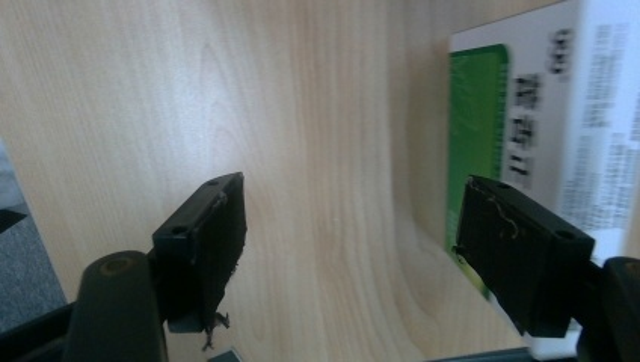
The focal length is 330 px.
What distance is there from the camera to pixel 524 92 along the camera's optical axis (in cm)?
13.2

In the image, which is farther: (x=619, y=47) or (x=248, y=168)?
(x=248, y=168)

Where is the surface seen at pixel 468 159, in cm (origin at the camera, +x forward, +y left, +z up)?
(18.2, -8.3, 1.2)

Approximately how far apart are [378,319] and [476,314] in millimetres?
76

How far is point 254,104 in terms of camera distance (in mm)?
190

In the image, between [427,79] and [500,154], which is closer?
[500,154]

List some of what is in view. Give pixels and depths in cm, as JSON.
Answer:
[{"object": "carton", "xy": [529, 113], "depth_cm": 13.1}]

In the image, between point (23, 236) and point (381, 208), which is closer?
point (381, 208)

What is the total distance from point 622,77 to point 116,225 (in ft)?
0.840

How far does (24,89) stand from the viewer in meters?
0.180

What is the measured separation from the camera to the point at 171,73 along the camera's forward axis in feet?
0.599

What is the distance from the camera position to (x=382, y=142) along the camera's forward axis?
202 mm

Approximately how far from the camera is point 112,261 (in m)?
0.068

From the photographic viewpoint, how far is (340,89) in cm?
19.1

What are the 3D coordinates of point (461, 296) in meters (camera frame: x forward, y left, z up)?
(0.241, -0.105, -0.086)

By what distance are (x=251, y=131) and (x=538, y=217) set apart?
6.09 inches

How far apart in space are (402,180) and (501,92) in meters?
0.080

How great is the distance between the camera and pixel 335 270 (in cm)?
22.7
